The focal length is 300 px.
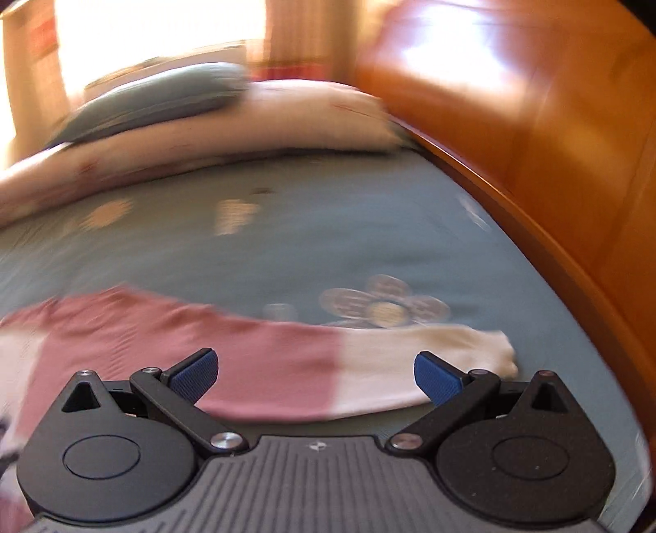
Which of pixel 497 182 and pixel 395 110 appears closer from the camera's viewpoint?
pixel 497 182

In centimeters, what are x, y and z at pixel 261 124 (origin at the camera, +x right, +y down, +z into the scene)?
(-14.5, -40.8, 71.3)

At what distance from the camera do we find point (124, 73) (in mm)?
1597

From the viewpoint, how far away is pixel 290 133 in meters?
0.73

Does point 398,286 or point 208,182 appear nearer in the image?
point 398,286

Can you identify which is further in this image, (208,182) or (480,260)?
(208,182)

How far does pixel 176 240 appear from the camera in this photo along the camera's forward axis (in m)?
0.52

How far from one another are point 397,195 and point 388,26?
2.971 feet

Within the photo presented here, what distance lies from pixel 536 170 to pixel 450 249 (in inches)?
8.87

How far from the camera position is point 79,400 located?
0.210 feet

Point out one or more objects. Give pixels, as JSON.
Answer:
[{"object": "cream cuff", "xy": [443, 352]}]

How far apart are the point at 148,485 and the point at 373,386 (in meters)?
0.28

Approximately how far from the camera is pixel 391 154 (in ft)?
2.61

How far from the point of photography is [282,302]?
40.1 cm

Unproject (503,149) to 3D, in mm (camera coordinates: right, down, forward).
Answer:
(368, -260, 483)

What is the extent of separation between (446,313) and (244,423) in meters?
0.28

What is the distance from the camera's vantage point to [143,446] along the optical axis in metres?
0.05

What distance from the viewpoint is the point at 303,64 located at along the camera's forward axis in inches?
67.95
